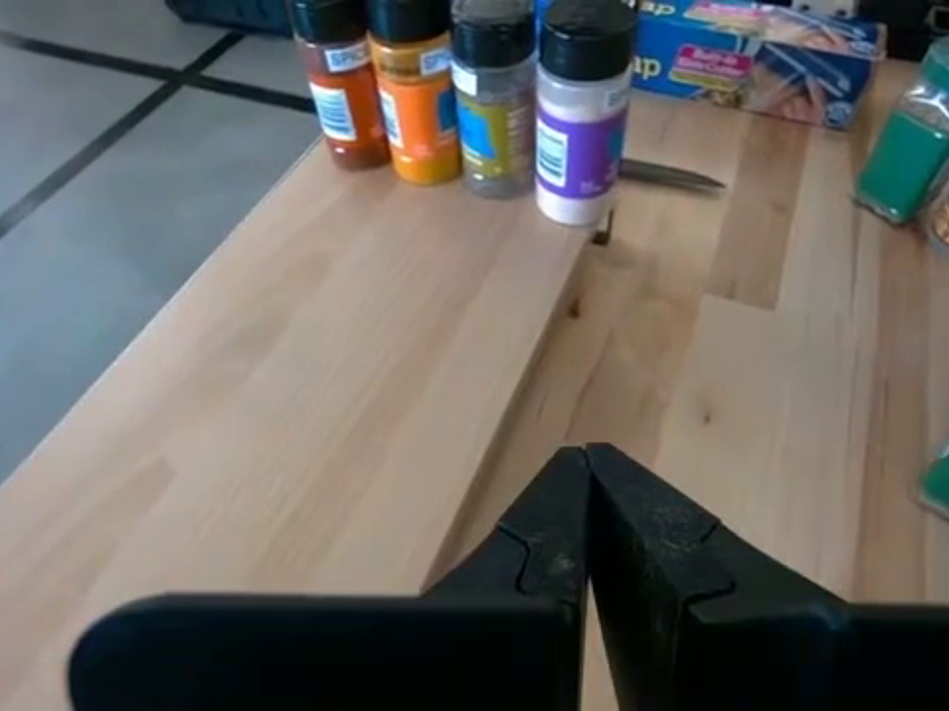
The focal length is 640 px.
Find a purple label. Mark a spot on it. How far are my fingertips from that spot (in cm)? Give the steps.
Where the fingertips would meet: at (577, 473), depth: about 11.0 cm
Purple label: at (578, 147), depth: about 32.6 cm
Forward = object depth - fingertip depth = 32.6 - 11.0 = 21.6 cm
Right of the fingertips: about 2.0 cm
Down from the fingertips: about -12.8 cm
Distance = sqrt(forward^2 + right^2 + down^2) = sqrt(21.6^2 + 2.0^2 + (-12.8)^2) = 25.2 cm
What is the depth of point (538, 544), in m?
0.07
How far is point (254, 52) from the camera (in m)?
2.08
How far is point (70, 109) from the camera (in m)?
1.93
